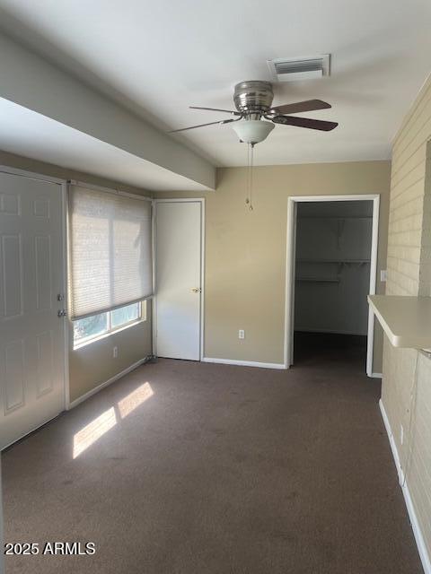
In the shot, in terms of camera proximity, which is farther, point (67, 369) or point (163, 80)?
point (67, 369)

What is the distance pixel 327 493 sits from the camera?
2.62m

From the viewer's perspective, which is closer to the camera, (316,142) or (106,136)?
(106,136)

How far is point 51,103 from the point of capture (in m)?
2.15

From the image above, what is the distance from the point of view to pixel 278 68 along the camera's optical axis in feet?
7.18

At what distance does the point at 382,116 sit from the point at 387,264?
1503 millimetres

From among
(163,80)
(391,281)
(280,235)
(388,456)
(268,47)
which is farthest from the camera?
(280,235)

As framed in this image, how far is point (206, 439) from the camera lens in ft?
10.8

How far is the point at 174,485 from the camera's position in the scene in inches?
106

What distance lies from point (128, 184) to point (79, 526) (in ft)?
11.3

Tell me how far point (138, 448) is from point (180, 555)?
44.2 inches

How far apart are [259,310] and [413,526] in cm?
307

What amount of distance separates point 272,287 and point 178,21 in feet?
11.7

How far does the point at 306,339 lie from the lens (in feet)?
21.7

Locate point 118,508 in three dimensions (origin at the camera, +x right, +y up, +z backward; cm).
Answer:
(-57, -131, -246)

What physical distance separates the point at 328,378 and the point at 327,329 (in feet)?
8.01

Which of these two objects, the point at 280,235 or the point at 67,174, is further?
the point at 280,235

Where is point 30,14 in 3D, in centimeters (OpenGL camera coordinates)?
(-76, 112, -171)

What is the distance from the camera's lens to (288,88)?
2467mm

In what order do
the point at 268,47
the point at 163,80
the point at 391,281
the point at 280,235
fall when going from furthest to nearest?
the point at 280,235, the point at 391,281, the point at 163,80, the point at 268,47

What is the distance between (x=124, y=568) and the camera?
6.65 ft

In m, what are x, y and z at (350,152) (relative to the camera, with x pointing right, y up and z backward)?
(1.36, 1.36, -4.22)

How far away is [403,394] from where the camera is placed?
2.77 meters
